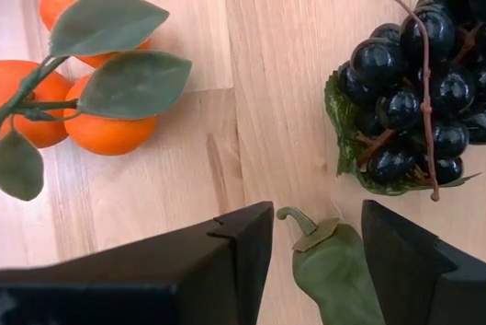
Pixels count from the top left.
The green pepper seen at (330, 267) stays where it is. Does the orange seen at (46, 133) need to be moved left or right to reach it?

Right.

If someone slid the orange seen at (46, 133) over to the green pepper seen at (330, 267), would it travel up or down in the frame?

Down.

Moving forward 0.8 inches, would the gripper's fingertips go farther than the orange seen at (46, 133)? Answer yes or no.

No.

